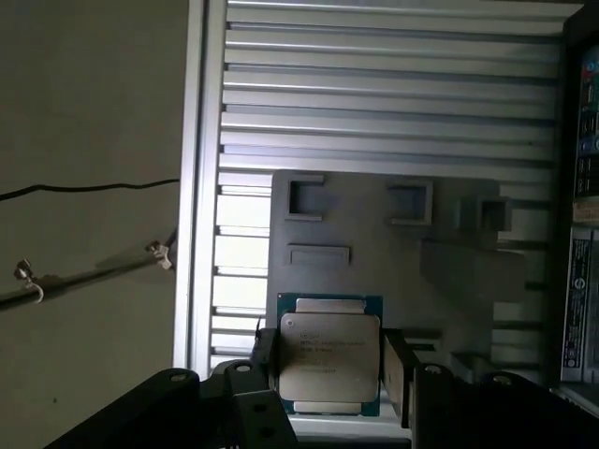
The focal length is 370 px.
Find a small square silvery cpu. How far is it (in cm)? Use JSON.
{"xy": [329, 346], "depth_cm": 15.6}
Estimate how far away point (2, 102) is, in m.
1.18
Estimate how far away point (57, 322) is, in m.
1.20
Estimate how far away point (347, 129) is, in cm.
35.8
